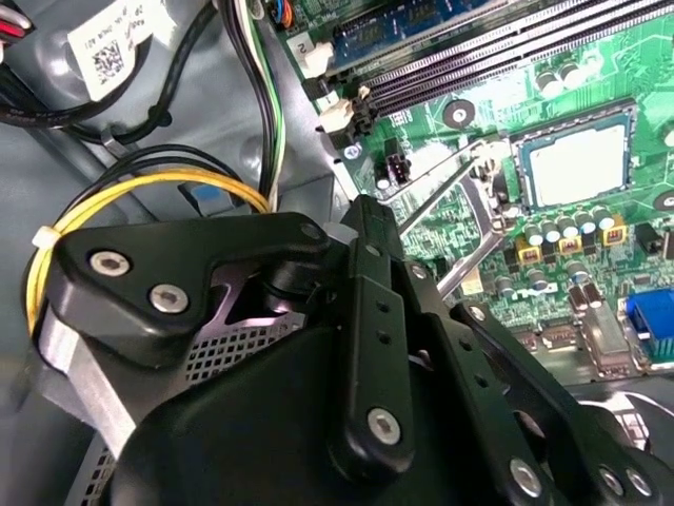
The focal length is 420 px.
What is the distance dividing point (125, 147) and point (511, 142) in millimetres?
162

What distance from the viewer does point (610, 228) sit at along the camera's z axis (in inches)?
7.22

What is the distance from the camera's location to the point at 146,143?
183 mm

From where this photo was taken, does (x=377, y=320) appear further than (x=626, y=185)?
No

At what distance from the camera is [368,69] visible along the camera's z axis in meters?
0.144

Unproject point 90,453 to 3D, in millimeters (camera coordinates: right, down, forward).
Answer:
(-84, 69, 140)

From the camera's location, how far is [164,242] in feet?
0.271

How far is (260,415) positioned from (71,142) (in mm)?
172

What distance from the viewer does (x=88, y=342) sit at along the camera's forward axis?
0.228ft

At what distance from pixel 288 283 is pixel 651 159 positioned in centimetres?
15.6

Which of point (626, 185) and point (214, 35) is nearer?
point (214, 35)

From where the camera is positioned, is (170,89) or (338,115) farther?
(170,89)

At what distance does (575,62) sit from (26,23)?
0.160 meters

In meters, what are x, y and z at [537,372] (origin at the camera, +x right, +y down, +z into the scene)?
(0.050, 0.030, 0.102)

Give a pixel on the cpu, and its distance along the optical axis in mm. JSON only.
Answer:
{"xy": [576, 164], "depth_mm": 163}

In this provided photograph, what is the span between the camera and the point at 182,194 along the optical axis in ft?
0.666

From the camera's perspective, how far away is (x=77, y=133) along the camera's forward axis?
176mm

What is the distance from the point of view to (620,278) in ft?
0.715
